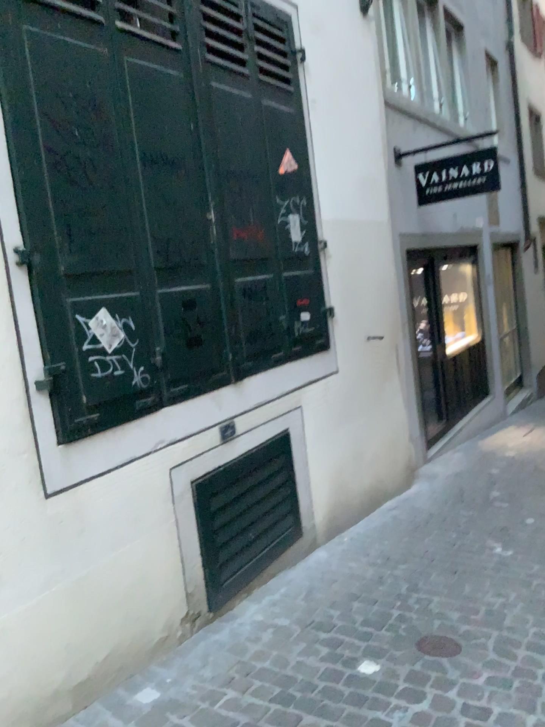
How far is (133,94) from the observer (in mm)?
2482

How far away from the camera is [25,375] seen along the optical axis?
6.69 feet

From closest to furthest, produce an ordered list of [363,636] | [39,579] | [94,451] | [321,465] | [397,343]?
[39,579] < [94,451] < [363,636] < [321,465] < [397,343]

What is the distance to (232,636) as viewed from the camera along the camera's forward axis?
8.75 ft

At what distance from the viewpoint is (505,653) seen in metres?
2.47

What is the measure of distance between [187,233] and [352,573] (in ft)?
6.55

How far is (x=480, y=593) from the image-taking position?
9.88 ft

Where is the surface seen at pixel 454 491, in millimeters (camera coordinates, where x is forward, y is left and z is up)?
(4781, -1441, -1069)

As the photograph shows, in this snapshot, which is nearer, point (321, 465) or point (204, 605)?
point (204, 605)

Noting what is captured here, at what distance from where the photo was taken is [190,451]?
2.75m

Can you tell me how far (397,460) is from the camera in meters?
4.84

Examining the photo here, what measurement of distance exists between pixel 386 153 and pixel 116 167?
2977 mm

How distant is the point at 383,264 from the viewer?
468 cm

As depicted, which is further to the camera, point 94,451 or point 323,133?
point 323,133

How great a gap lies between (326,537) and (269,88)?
2.69m

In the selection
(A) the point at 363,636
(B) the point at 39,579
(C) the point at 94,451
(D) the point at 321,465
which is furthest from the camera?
(D) the point at 321,465

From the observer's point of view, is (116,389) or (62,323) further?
(116,389)

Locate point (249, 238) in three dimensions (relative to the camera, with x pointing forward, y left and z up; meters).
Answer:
(3.20, 0.11, 0.62)

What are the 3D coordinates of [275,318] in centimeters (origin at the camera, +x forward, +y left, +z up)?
(341, -2, 21)

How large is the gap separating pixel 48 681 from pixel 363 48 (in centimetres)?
444

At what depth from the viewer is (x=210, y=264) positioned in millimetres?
2902

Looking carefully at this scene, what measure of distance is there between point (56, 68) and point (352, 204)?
2.45 meters

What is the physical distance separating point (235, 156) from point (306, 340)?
45.8 inches
